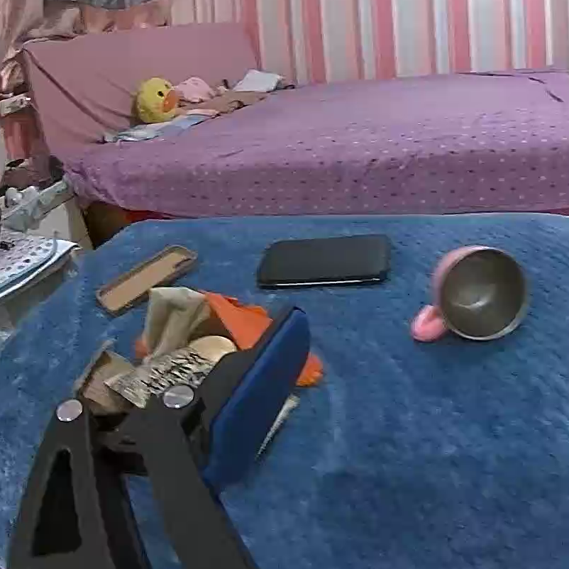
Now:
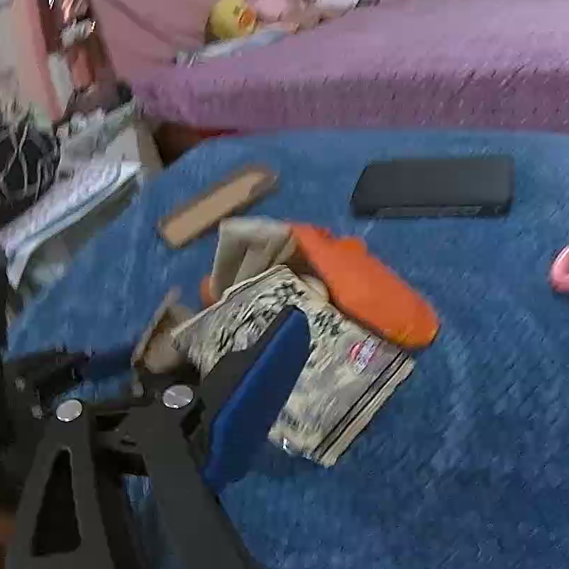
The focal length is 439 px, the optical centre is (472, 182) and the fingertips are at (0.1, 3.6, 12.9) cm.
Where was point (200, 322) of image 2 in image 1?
[130, 373]
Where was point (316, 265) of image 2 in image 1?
[226, 326]
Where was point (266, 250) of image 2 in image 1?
[186, 313]
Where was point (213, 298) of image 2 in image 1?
[147, 350]
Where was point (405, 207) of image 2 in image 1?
[300, 281]
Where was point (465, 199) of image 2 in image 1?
[347, 271]
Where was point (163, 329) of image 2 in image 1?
[109, 371]
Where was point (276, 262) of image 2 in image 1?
[194, 324]
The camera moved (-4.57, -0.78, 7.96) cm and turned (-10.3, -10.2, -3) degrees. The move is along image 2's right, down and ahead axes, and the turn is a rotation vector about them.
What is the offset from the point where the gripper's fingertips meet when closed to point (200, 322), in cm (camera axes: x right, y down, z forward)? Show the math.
In image 1: (130, 373)
Lens distortion: too large to triangulate
Depth: about 20.6 cm
Right of the camera: about -15.5 cm
Down from the camera: about 8.0 cm
Offset = (right, down, depth) - fingertips = (-15.5, 8.0, 20.6) - (0.1, 3.6, 12.9) = (-15.6, 4.4, 7.7) cm
Between the fingers? no
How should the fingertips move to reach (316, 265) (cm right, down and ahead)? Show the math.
In image 1: (226, 326)
Lens distortion: too large to triangulate
Depth: about 27.9 cm
Right of the camera: about -10.5 cm
Down from the camera: about 5.6 cm
Offset = (right, down, depth) - fingertips = (-10.5, 5.6, 27.9) - (0.1, 3.6, 12.9) = (-10.6, 2.0, 15.0) cm
Between the fingers? no
